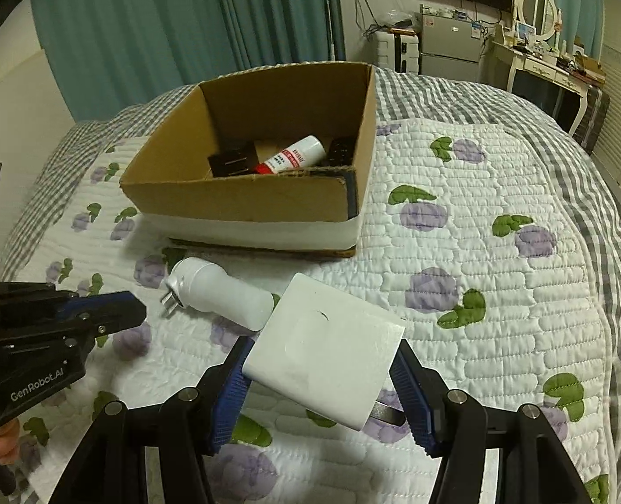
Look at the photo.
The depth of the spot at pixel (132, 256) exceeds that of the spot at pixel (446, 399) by 20.6cm.
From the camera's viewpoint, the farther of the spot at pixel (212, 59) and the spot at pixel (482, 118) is the spot at pixel (212, 59).
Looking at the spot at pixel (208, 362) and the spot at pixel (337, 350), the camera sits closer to the spot at pixel (337, 350).
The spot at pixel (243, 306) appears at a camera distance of 18.9cm.
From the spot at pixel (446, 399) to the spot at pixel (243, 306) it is 15.2cm.
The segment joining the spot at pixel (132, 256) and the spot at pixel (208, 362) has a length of 17.9cm.
